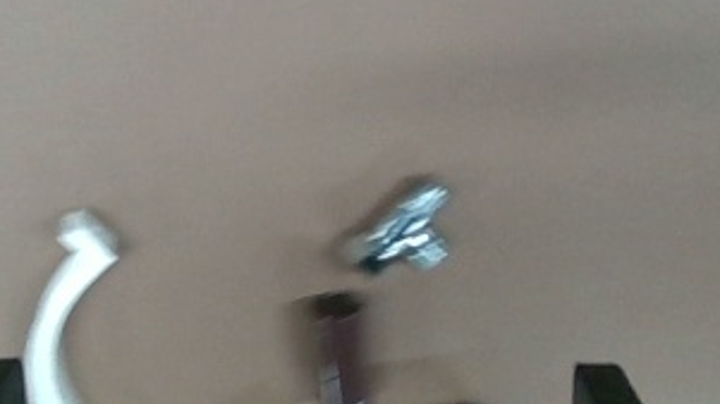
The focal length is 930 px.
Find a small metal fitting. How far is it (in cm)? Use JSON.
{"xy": [400, 233], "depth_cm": 48.4}
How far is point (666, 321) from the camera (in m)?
0.541
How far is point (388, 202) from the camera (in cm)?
50.0
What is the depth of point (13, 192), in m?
0.470
